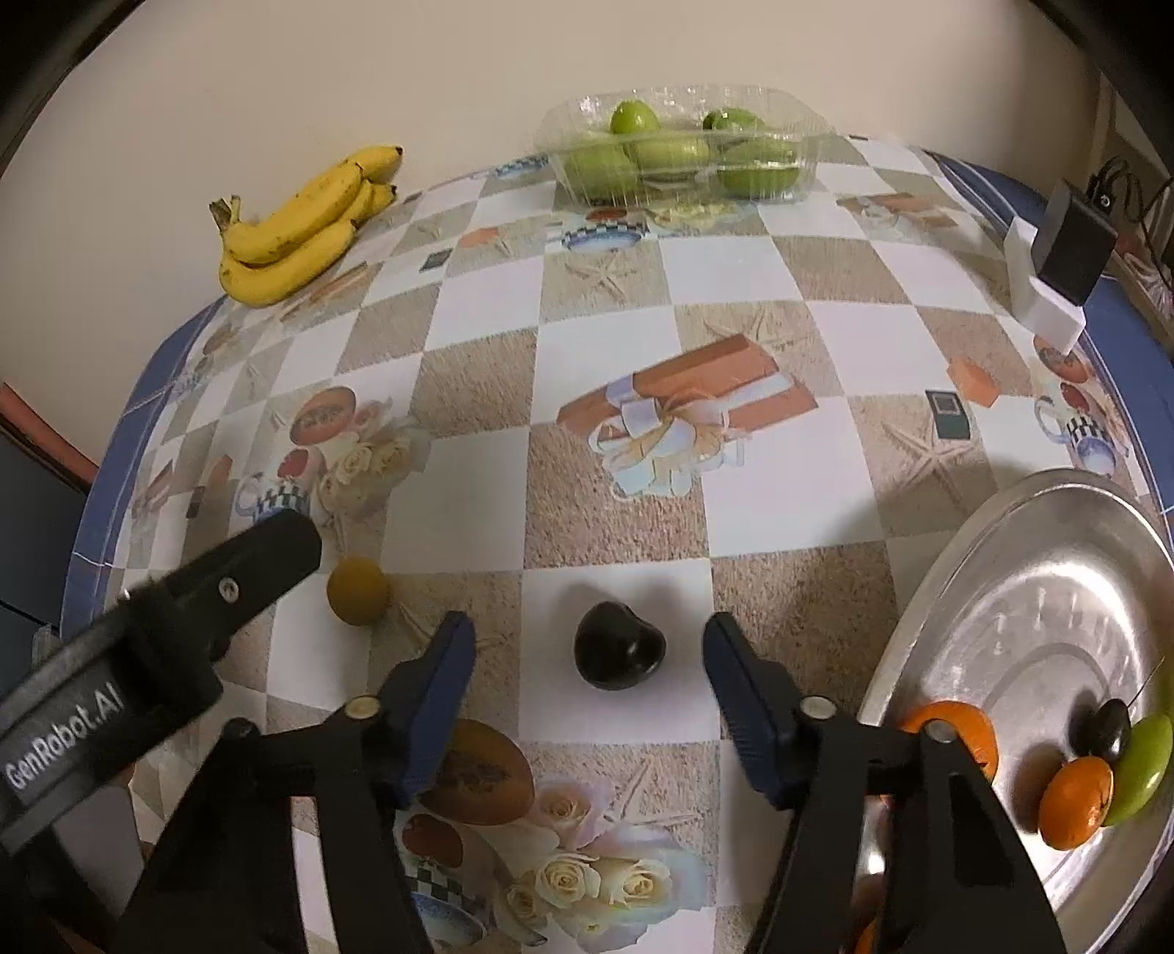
Q: Which is nearer to the camera, would you say: the dark plum or the counter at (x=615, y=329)? Tell me briefly.
A: The nearer one is the dark plum.
Q: Jaw opening for the dark plum? Tell me briefly.
A: Maybe 1in.
Q: how far away is the dark plum at (x=618, y=645) from the counter
Tell me briefly.
A: Best guess: 6in.
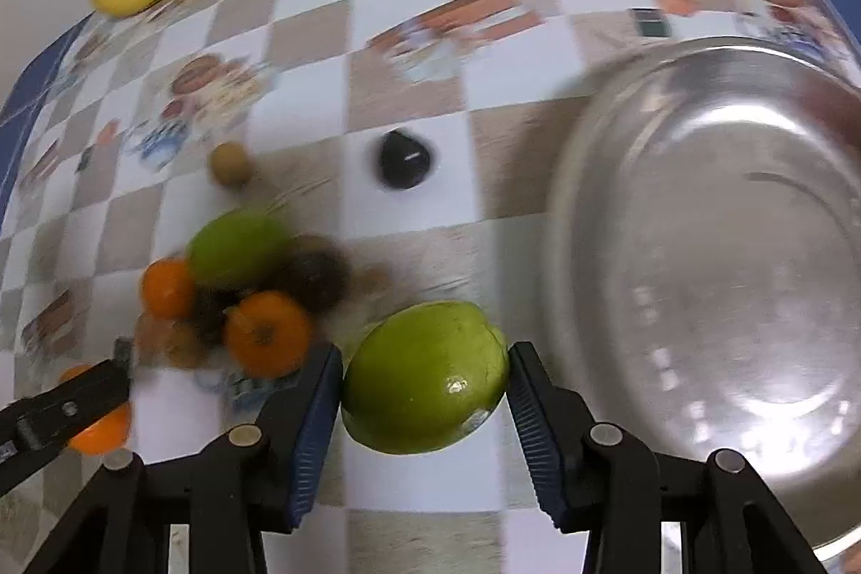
Q: Which is nearer to the camera, would you say: the green apple or the dark fig-like fruit? Tell me briefly.
A: The nearer one is the green apple.
Q: Jaw opening for the dark fig-like fruit? Tell me briefly.
A: Maybe 1in.
Q: how far away is the steel bowl at (x=755, y=294) from the dark fig-like fruit at (x=404, y=159)
Tell me briefly.
A: Best guess: 7in.
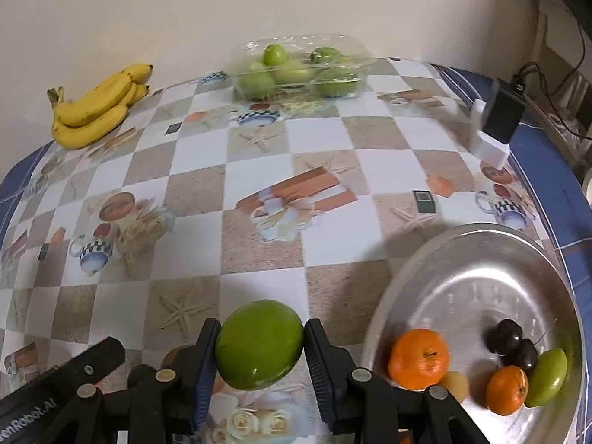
Q: Which is nearer to the camera, would you say: the round metal tray or the small brown fruit at (x=455, y=383)? Tell me briefly.
A: The nearer one is the small brown fruit.
Q: how far away is the round metal tray at (x=476, y=263) from the small brown fruit at (x=455, y=383)
Tell me briefly.
A: Best guess: 4in.
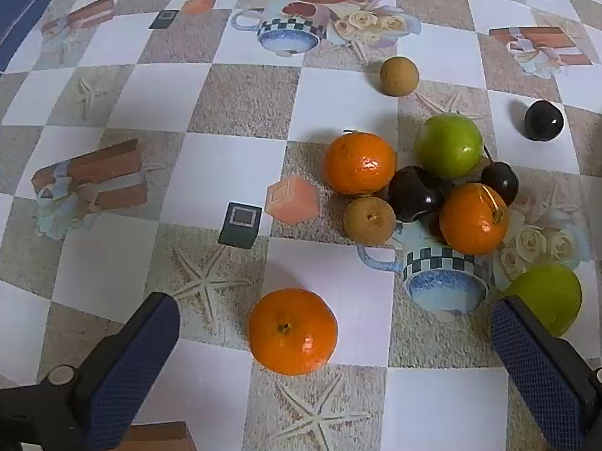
Q: Which is nearer to the camera, would you say: the lone orange or the single plum? Tell me briefly.
A: The nearer one is the lone orange.
Q: how far away is the single plum at (x=543, y=121) from the green apple at (x=449, y=145)
Tell me briefly.
A: Best guess: 4in.
